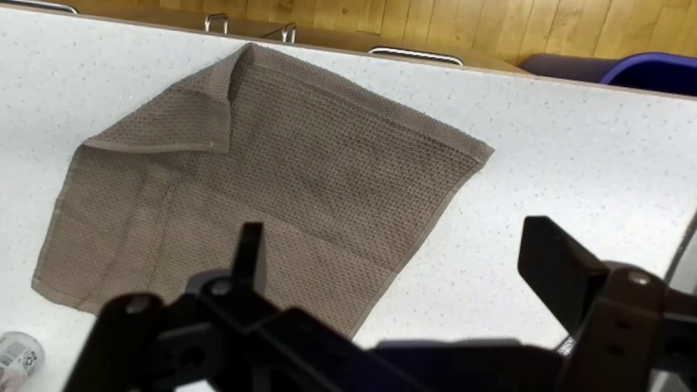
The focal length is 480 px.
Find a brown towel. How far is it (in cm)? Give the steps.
Pixel: (265, 143)
Endpoints: (83, 145), (402, 266)
Size in pixels = sqrt((402 - 83)^2 + (266 - 145)^2) = 341 px
Real size ≈ 33.4 cm
Depth = focal length * real size / size in pixels = 480 * 33.4 / 341 = 47.0 cm
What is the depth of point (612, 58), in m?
1.166
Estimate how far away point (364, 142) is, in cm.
43.0
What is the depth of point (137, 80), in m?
0.437
